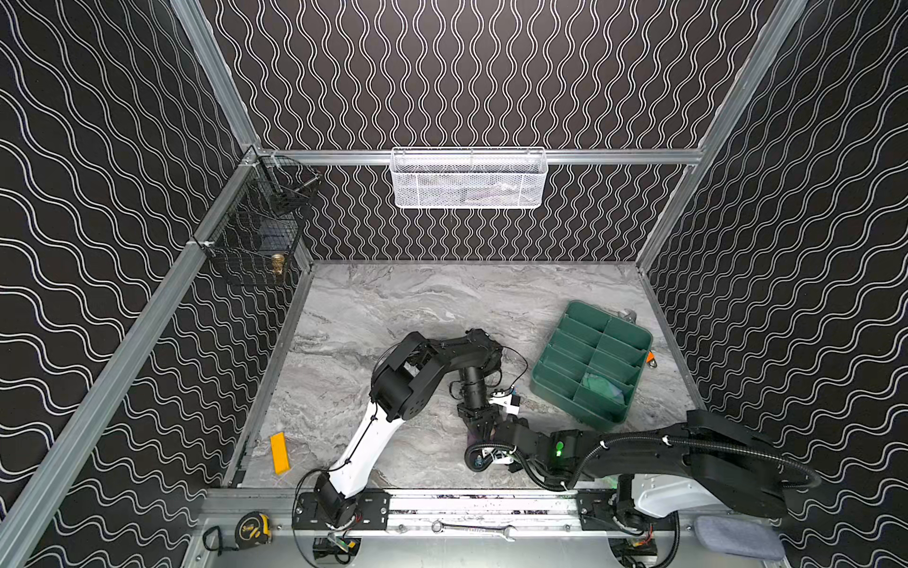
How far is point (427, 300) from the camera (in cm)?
112.7
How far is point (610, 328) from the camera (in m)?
0.975
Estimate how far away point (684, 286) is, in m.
1.037
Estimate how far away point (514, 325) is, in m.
1.069
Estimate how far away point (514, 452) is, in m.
0.621
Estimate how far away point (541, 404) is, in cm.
91.5
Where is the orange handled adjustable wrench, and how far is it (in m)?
(651, 360), 0.979 m
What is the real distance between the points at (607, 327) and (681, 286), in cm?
29.8
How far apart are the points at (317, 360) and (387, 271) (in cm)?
37.4
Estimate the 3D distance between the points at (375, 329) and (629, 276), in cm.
85.9
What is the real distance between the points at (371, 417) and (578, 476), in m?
0.359
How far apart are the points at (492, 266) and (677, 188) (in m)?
0.594
